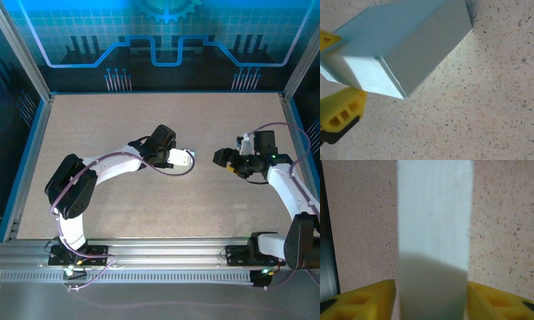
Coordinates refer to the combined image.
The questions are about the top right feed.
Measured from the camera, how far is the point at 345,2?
1.431 ft

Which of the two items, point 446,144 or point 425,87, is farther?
point 425,87

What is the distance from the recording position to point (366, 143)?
0.392 meters

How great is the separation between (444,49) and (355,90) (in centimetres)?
10.0

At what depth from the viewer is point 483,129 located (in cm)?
22.7

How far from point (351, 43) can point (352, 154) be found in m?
0.273

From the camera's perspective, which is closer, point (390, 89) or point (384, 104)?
point (390, 89)

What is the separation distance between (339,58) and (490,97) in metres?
0.138

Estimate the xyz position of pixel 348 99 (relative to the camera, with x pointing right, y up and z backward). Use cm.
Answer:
(-7.6, -1.9, -23.9)

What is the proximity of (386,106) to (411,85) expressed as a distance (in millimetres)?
170

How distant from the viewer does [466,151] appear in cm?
24.3

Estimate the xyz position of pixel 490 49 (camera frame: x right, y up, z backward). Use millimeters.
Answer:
(59, 28, -222)

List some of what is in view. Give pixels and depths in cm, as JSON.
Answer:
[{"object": "slim paper box", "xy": [398, 41], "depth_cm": 18.0}]

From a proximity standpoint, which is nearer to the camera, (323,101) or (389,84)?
(389,84)

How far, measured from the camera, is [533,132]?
190mm

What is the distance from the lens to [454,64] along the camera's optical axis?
0.255 metres

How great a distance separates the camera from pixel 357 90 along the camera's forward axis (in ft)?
0.806

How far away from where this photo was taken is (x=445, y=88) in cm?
26.3
